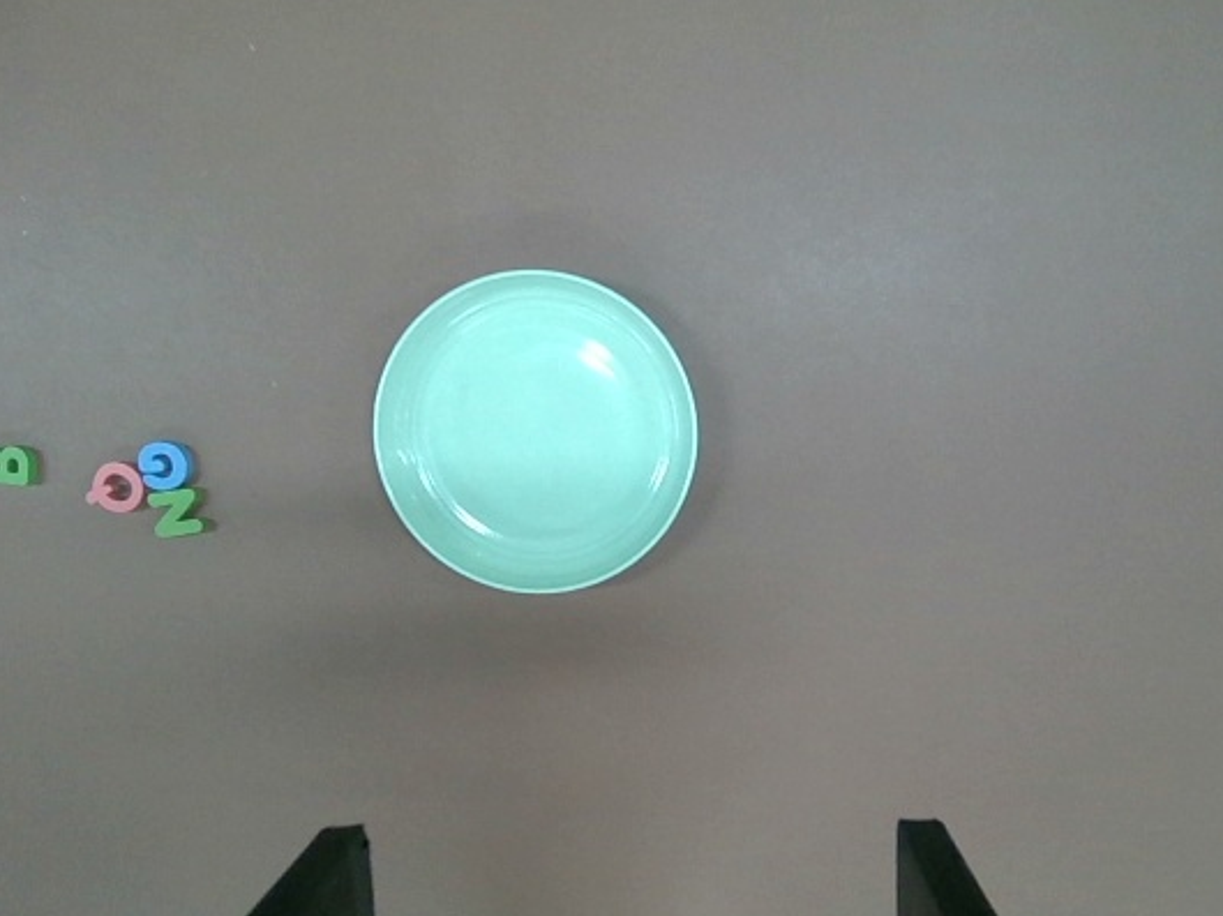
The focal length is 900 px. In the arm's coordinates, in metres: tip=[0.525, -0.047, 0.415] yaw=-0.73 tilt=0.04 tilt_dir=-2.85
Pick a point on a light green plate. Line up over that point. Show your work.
Light green plate: at (536, 418)
Where the gripper would land: (685, 506)
Offset right in the picture: about -0.094 m
Offset up in the picture: about 0.057 m
Picture right, in the arm's axes = (cos(yaw), sin(yaw)) = (cos(-0.73), sin(-0.73)) = (0.745, -0.667)
Picture up, in the arm's axes = (-sin(yaw), cos(yaw)) = (0.667, 0.745)
Move = offset right * picture right + offset up * picture up = -0.094 * (0.745, -0.667) + 0.057 * (0.667, 0.745) = (-0.032, 0.105) m
Target = tip + move = (0.525, -0.047) + (-0.032, 0.105) = (0.493, 0.058) m
Length of the move = sqrt((-0.032)^2 + 0.105^2) = 0.110 m
Lined up already (within 0.02 m)? 0.110 >= 0.02, so no
